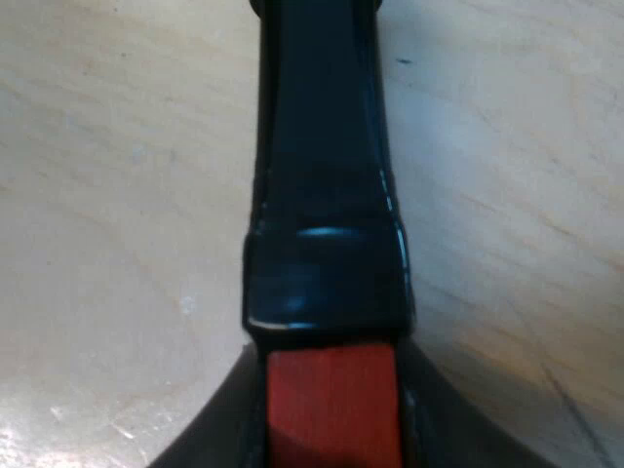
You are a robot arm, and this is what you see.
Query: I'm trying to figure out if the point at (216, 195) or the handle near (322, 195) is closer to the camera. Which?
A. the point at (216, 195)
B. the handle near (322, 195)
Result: B. the handle near (322, 195)
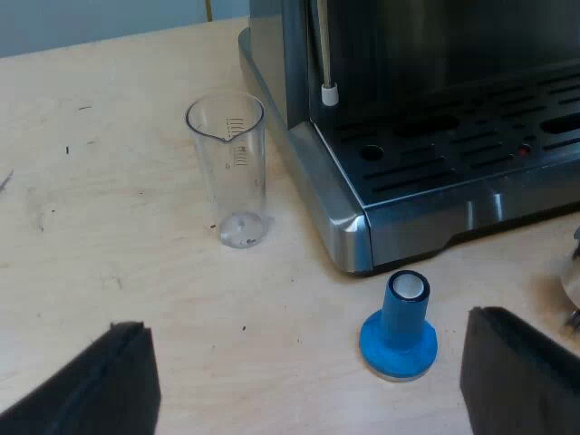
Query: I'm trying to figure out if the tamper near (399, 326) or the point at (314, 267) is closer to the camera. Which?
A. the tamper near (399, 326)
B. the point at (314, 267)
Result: A. the tamper near (399, 326)
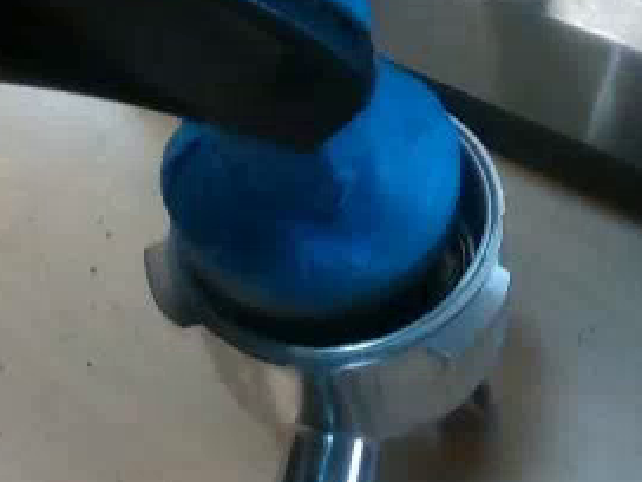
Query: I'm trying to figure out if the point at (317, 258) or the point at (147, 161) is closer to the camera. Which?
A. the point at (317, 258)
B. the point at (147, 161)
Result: A. the point at (317, 258)
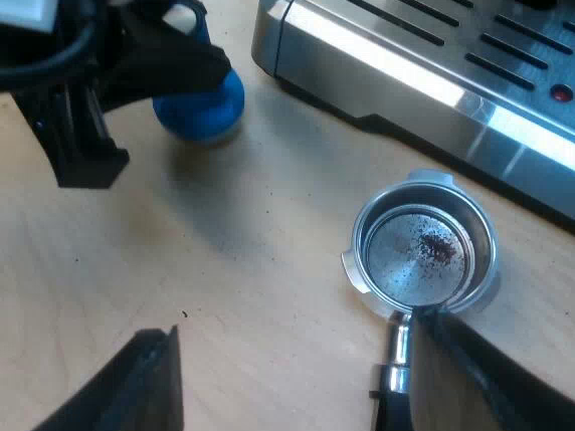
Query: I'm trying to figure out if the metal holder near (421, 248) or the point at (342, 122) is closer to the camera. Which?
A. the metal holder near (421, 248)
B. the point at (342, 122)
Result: A. the metal holder near (421, 248)
